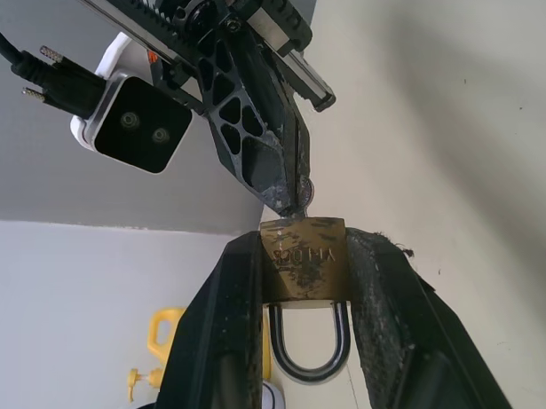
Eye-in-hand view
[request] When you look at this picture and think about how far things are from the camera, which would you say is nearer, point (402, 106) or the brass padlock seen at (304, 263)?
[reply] brass padlock seen at (304, 263)
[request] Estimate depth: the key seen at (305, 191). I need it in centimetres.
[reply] 10.6
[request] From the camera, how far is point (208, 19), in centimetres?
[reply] 12.3
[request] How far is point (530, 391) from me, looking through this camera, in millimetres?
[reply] 153
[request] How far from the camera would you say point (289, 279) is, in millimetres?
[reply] 88
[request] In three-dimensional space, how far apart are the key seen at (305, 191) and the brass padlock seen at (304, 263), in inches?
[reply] 1.0
